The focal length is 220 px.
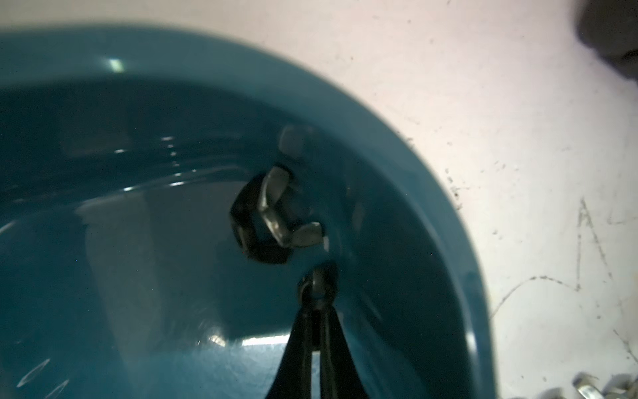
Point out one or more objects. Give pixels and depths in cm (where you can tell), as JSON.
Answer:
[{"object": "wing nut", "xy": [276, 213], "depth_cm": 8.8}, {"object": "box", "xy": [397, 145]}]

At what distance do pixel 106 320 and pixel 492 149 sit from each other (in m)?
0.180

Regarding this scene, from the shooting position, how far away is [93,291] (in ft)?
0.278

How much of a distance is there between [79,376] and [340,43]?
0.162m

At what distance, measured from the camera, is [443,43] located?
0.096m

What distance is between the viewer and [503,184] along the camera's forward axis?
110 mm

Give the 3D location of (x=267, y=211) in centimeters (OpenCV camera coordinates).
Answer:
(-1.8, 0.6, 8.6)

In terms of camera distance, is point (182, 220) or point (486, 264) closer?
point (182, 220)

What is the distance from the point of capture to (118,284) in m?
0.086

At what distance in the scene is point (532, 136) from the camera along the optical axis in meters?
0.109

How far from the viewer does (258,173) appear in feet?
0.293

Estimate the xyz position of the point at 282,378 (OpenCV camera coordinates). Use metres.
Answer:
(-0.009, 0.047, 0.061)

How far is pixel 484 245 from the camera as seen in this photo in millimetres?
113

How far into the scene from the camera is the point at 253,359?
99mm

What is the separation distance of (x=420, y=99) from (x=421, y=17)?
0.031m

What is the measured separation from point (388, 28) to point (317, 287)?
0.106m
